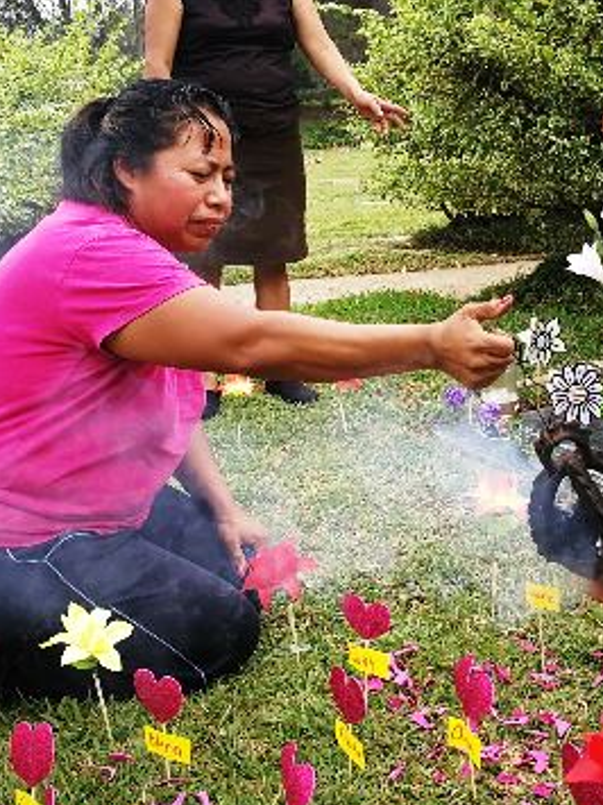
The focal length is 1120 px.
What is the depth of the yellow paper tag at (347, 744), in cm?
169.8
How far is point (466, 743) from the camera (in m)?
1.670
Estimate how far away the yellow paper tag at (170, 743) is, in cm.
174.8
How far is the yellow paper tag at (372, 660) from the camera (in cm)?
186.0
